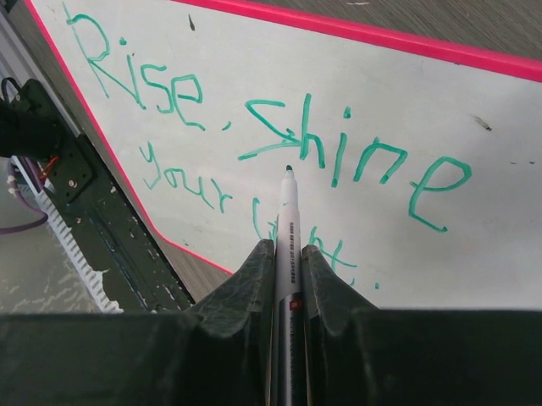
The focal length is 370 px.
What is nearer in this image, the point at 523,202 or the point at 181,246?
the point at 523,202

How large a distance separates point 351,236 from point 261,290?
6.29 inches

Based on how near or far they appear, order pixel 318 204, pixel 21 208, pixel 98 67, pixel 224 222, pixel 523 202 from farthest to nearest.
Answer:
pixel 21 208 > pixel 224 222 > pixel 98 67 > pixel 318 204 > pixel 523 202

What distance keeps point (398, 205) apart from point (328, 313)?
137 millimetres

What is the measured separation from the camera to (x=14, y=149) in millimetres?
491

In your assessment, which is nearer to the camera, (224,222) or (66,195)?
(224,222)

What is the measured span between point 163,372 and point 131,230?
0.504 meters

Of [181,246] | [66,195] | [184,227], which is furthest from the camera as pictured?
[66,195]

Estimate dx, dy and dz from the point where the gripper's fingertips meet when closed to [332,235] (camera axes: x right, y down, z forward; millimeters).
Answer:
(36, 3, 107)

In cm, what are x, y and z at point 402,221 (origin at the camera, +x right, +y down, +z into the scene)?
(7.6, 1.0, 20.7)

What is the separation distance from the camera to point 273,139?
0.218 meters

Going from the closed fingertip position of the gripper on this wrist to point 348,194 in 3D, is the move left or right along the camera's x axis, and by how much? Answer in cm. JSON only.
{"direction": "right", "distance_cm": 3.9}

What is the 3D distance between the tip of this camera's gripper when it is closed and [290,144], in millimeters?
84

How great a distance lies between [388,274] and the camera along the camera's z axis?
0.830 feet

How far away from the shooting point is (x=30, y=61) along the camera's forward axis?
589mm

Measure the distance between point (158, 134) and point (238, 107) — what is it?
9.6 centimetres

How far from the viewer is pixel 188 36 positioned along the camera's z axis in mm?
197

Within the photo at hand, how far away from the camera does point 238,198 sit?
0.289 m

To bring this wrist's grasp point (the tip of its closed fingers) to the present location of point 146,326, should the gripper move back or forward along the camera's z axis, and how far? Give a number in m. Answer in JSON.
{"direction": "back", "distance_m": 0.114}

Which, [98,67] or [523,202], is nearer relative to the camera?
[523,202]

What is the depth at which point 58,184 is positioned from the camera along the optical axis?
55.0cm

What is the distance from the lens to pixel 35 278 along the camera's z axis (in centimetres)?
56.9

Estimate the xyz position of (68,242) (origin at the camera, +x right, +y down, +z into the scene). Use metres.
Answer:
(-0.291, 0.057, 0.546)

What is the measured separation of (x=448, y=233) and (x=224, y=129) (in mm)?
148

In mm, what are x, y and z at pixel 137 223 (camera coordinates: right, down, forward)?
(-177, 28, 502)

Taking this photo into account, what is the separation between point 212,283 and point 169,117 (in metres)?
0.248

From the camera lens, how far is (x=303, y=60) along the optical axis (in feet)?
0.551
